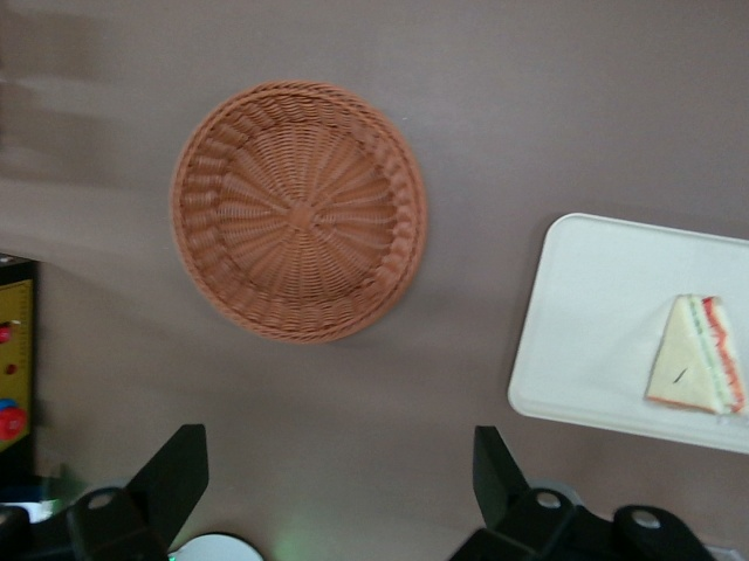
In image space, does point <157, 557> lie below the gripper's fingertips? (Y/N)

Y.

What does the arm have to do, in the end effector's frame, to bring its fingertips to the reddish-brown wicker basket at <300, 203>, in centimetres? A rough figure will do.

Shift 8 centimetres to the left, 9 centimetres up and 40 centimetres forward.

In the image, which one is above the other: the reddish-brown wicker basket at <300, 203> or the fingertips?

In the image, the reddish-brown wicker basket at <300, 203> is above the fingertips.

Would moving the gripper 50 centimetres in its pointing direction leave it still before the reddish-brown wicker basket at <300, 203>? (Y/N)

N

